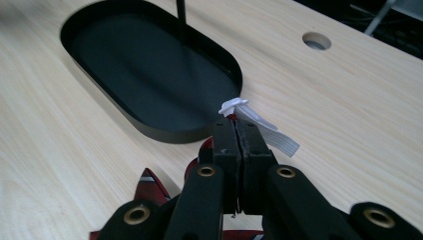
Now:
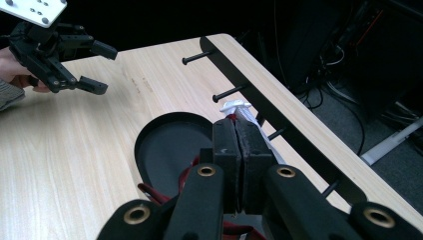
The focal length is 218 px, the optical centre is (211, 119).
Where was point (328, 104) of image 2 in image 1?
hidden
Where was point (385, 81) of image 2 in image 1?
out of view
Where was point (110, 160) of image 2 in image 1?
[39, 63]
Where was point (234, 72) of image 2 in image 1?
out of view
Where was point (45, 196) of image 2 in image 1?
out of view
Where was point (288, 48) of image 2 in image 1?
out of view
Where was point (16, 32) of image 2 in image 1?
out of view
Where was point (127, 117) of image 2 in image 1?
[52, 24]
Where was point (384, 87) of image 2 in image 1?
out of view
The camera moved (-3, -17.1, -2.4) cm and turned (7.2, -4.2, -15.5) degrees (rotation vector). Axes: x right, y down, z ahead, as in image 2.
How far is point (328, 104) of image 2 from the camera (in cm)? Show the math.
Same point in image 1: hidden, so can't triangulate
Estimated depth ≈ 162.5 cm
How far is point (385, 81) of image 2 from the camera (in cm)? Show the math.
Same point in image 1: out of view, so can't triangulate
Estimated depth ≈ 126.8 cm
